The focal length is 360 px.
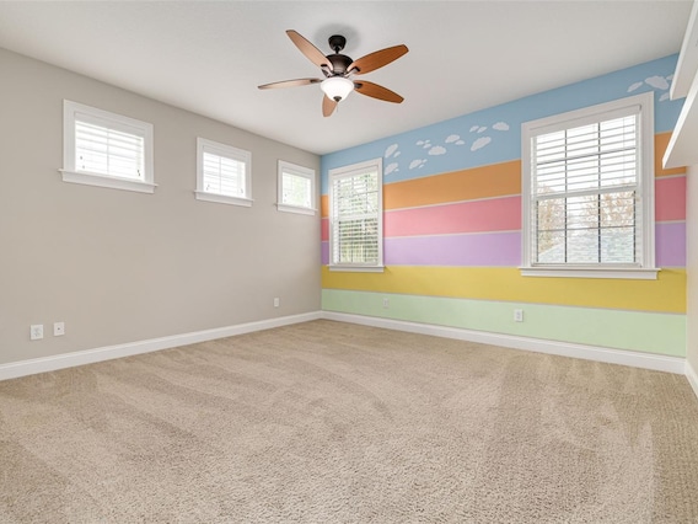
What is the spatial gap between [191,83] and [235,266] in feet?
7.16

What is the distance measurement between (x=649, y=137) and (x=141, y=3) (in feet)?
13.8

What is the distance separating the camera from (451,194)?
4428mm

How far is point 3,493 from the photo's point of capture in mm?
1556

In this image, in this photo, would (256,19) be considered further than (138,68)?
No

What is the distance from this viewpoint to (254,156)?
4970mm

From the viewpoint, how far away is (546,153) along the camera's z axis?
12.2 feet

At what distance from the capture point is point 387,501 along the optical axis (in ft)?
4.92

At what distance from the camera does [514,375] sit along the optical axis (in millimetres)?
3033

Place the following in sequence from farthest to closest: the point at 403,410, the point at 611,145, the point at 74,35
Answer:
the point at 611,145 > the point at 74,35 > the point at 403,410

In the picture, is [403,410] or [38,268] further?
[38,268]

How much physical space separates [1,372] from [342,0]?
3923mm

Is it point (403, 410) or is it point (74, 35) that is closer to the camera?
point (403, 410)

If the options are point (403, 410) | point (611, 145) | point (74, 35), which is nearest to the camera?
point (403, 410)

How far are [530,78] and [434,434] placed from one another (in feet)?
11.0

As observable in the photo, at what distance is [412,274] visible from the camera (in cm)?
488

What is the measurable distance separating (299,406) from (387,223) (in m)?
3.23

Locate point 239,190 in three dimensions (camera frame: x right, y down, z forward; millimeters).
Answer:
(-1469, -962, 4800)

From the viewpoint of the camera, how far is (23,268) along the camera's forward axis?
3.10 meters

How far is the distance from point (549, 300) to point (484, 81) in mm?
2318

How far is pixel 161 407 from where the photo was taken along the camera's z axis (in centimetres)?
243

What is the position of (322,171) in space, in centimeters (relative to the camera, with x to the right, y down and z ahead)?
(-43, -149, 592)

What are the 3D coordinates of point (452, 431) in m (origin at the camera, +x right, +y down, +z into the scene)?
(0.61, 0.99, 2.09)
